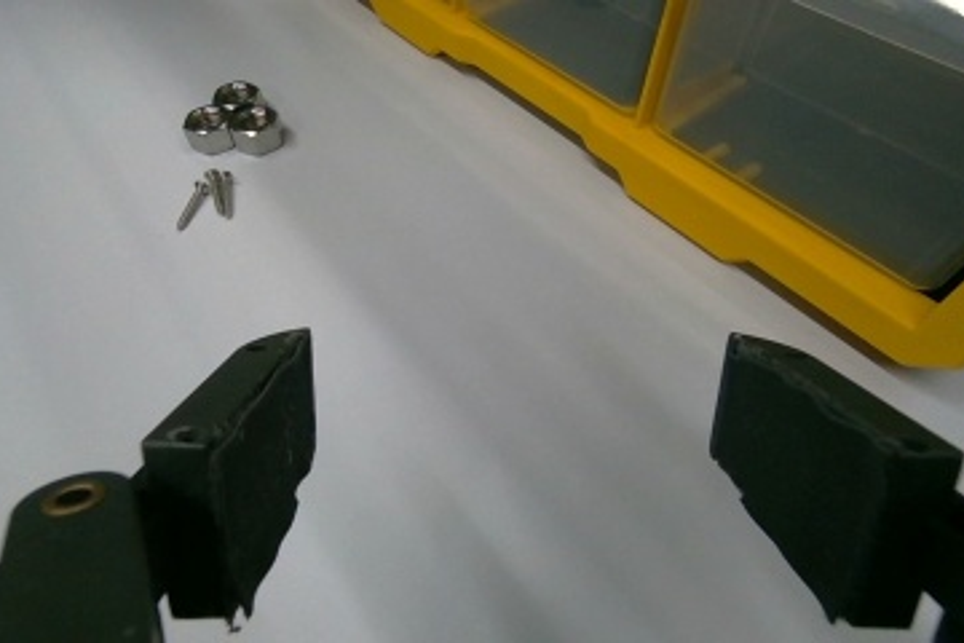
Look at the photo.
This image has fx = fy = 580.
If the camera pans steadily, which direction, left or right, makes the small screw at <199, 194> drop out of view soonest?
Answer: right
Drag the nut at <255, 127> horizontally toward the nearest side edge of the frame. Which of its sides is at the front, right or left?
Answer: left
